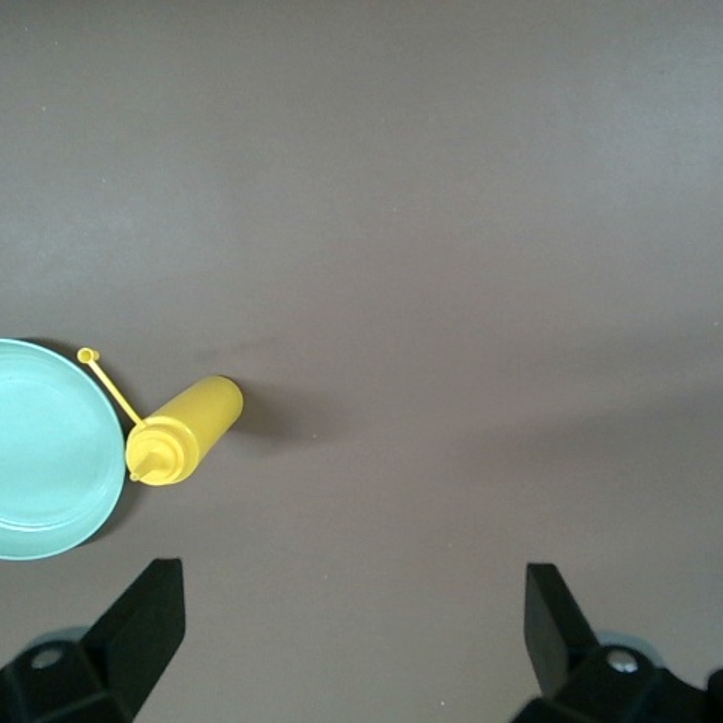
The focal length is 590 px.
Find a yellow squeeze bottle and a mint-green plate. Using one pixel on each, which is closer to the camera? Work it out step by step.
Yellow squeeze bottle: pixel (169, 443), depth ≈ 37.8 cm
Mint-green plate: pixel (18, 437), depth ≈ 51.5 cm
Depths: 37.8 < 51.5
Closer: yellow squeeze bottle
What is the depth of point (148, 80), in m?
0.47
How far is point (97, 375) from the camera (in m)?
0.51
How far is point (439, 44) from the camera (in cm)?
47.2
